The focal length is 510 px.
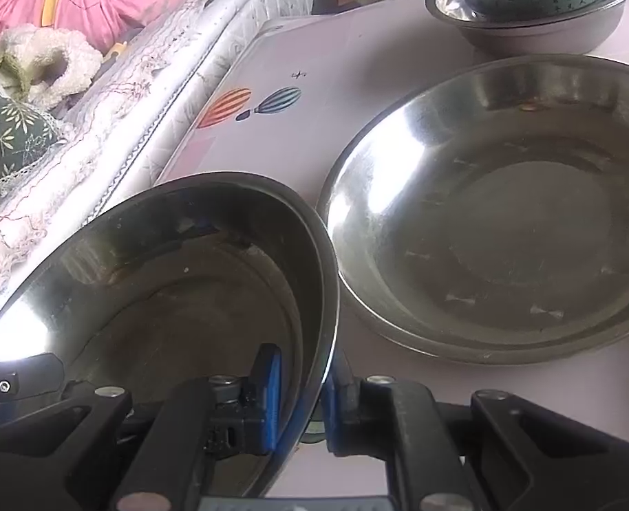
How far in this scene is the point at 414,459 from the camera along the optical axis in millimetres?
68

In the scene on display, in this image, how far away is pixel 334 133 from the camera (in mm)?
367

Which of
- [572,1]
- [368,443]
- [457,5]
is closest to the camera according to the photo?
[368,443]

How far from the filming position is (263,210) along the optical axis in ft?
0.621

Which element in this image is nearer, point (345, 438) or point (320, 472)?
point (345, 438)

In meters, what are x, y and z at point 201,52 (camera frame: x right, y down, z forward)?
(-0.160, -0.289, 0.682)

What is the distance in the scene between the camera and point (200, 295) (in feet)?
0.691

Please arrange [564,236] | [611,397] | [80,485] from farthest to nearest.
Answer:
[564,236], [611,397], [80,485]

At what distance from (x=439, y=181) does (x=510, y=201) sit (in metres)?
0.045

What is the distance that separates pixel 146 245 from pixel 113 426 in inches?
6.13

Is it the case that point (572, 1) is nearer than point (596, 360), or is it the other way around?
point (596, 360)

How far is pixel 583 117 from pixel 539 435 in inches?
9.11

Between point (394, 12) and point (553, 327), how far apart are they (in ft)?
1.296

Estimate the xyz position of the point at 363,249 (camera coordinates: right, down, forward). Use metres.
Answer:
(0.024, -0.003, 0.250)

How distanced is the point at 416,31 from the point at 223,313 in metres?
0.346

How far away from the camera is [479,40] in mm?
325

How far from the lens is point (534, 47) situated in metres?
0.296

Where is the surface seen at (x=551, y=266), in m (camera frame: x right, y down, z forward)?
(0.107, 0.006, 0.214)

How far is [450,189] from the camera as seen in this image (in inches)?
10.75

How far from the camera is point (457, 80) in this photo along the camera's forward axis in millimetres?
283

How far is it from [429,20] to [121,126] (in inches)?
13.45

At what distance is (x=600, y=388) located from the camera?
169mm

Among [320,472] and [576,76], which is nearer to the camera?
[320,472]
